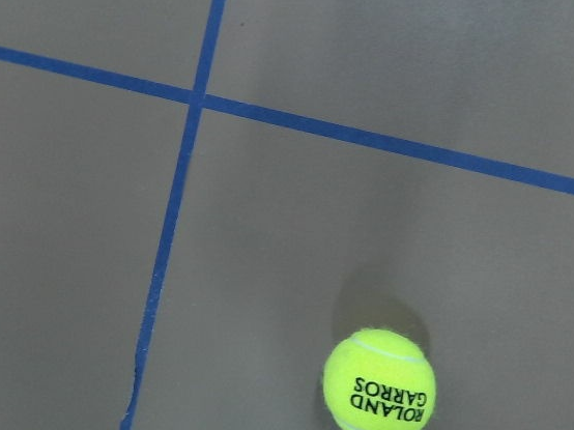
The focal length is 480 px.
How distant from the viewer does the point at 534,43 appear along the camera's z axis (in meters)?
0.303

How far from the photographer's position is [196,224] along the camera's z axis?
13.94 inches

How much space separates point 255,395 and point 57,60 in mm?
294

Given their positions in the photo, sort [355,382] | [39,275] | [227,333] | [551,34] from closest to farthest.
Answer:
[355,382], [551,34], [227,333], [39,275]

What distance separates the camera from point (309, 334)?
0.343 meters

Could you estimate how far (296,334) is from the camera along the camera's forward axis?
345 mm

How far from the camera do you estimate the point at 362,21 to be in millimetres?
322

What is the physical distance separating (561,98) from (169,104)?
26.4 centimetres

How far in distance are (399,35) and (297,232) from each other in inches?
5.87

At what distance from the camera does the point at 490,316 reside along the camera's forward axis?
31.9 centimetres

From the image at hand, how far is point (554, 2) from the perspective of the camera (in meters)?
0.299

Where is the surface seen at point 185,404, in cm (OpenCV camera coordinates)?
(-7.7, 14.6, 36.5)

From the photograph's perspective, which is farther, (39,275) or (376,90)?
(39,275)

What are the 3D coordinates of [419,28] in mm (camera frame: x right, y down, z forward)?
(87, -123, 315)

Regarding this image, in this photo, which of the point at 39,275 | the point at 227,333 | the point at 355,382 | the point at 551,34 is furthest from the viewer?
the point at 39,275

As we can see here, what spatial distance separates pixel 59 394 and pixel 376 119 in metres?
0.328

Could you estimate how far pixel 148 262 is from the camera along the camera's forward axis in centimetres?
36.3

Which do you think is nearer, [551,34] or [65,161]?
[551,34]

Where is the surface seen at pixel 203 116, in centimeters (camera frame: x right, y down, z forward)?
(-6.0, -7.1, 34.7)

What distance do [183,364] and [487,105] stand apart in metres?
0.284

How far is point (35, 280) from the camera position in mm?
382

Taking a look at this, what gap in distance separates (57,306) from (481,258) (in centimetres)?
32.1

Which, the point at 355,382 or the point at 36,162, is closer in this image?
the point at 355,382
